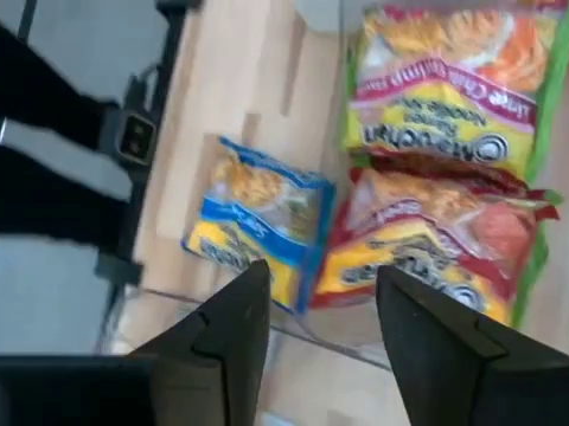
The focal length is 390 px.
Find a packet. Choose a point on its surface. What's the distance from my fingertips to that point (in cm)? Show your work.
Where the fingertips would meet: at (327, 280), depth ≈ 10.9 cm
Packet: at (448, 228), depth ≈ 22.1 cm
Forward = object depth − fingertip depth = 22.1 − 10.9 = 11.2 cm
Right of the fingertips ≈ 8.1 cm
Down from the fingertips ≈ -1.1 cm
Straight-line distance = √(forward² + right² + down²) = √(11.2² + 8.1² + (-1.1)²) = 13.9 cm
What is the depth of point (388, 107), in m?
0.256
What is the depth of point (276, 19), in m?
0.387
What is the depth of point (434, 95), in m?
0.244
